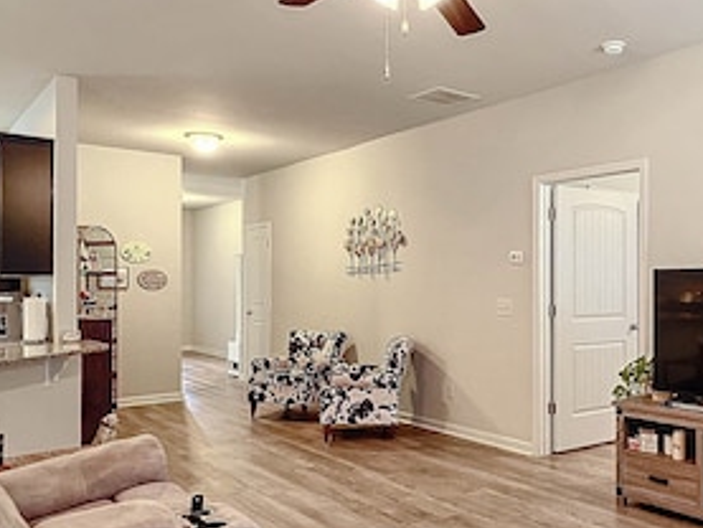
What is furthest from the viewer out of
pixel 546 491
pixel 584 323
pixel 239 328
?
pixel 239 328

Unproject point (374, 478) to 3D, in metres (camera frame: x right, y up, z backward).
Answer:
(0.19, -1.43, -4.75)

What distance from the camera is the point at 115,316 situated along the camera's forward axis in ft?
24.2

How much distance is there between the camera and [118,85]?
5.48 meters

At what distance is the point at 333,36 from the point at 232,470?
2984mm

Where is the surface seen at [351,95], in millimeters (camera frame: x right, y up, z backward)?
(53, 1255, -5376)

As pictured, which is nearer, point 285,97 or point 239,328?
point 285,97

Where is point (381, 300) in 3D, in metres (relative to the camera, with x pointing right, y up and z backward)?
(0.35, -0.35, -6.86)

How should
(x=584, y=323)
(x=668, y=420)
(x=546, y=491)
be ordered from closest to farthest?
(x=668, y=420), (x=546, y=491), (x=584, y=323)

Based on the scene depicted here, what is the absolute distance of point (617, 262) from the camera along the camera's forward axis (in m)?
5.40

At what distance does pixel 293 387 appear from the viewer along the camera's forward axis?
6.94m

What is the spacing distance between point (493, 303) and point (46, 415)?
306 cm

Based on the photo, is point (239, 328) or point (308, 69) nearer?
point (308, 69)

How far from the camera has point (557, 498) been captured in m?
4.05

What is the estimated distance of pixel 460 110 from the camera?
18.7ft

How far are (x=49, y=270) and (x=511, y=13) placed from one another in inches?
143

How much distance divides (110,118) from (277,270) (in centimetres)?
288

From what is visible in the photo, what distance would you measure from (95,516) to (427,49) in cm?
309

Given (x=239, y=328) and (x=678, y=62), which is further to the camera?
(x=239, y=328)

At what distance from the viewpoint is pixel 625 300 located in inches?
215

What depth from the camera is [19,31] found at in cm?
444

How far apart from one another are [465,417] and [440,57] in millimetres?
2956

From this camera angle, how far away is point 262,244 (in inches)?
367
